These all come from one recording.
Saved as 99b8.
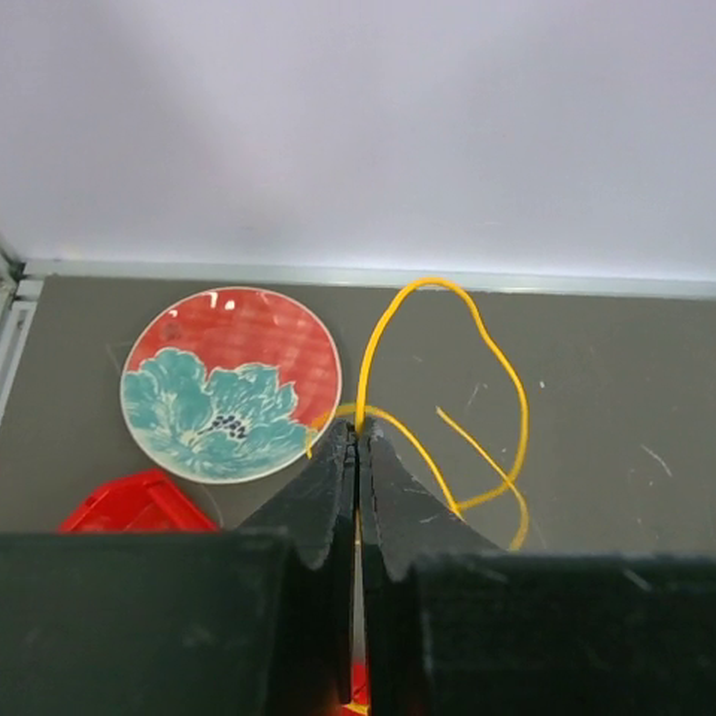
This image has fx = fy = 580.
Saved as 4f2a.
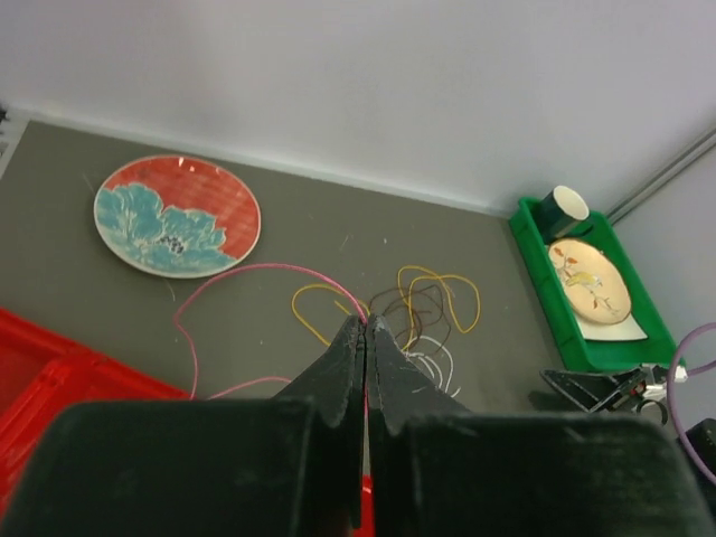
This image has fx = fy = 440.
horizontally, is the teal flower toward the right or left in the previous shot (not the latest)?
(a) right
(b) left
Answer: b
